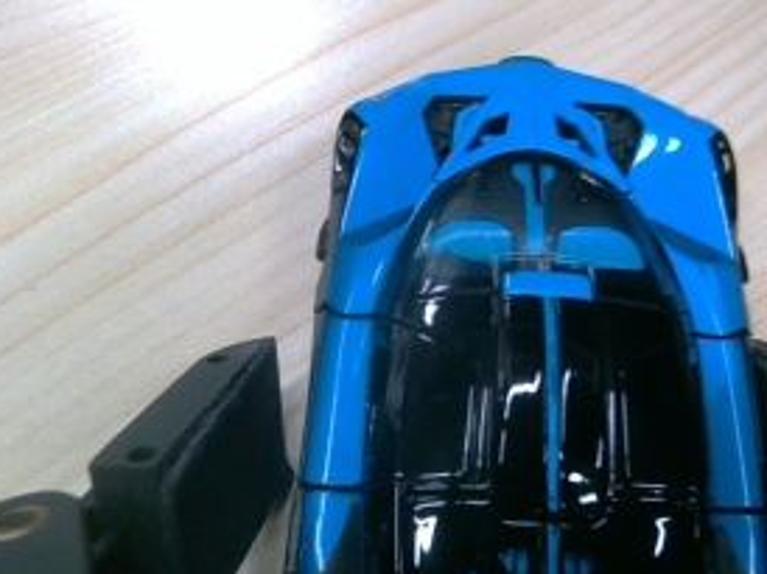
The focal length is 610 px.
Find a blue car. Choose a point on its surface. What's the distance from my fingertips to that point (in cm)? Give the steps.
Where the fingertips would meet: pixel (494, 376), depth ≈ 11.4 cm
Blue car: pixel (530, 522), depth ≈ 6.8 cm
Forward = object depth − fingertip depth = 6.8 − 11.4 = -4.6 cm
Right of the fingertips ≈ 0.0 cm
Down from the fingertips ≈ 1.3 cm
Distance = √(forward² + right² + down²) = √((-4.6)² + 0.0² + 1.3²) = 4.8 cm
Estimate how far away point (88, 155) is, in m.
0.127
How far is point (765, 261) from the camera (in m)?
0.122
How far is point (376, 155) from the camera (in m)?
0.086
